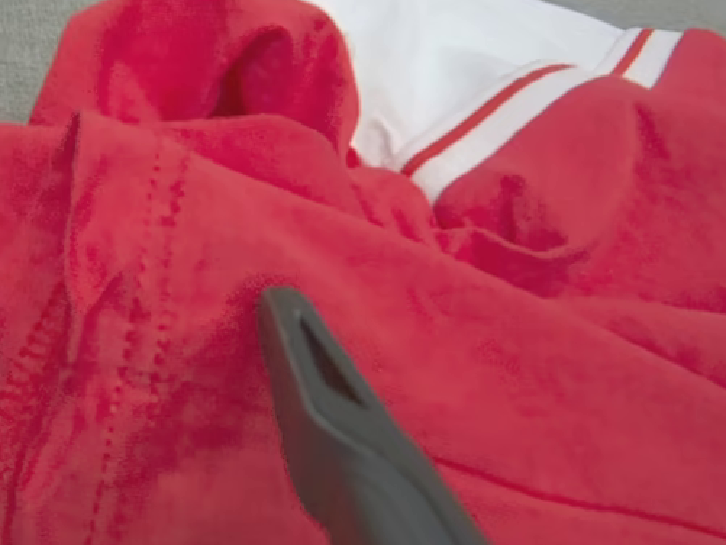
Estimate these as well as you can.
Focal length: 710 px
Which of the spot at (x=416, y=13) and the spot at (x=267, y=260) is at the greater distance from the camera?
(a) the spot at (x=416, y=13) (b) the spot at (x=267, y=260)
Answer:
(a)
what depth is the spot at (x=584, y=228) at
(a) 5 cm (b) 9 cm (c) 30 cm (d) 17 cm
Answer:
(d)
How far into the scene is the spot at (x=593, y=112), counting from the camera?
(a) 19 cm (b) 28 cm (c) 12 cm
Answer:
(a)
Estimate depth: the spot at (x=661, y=235).
(a) 3 cm (b) 19 cm (c) 10 cm (d) 5 cm
Answer:
(b)
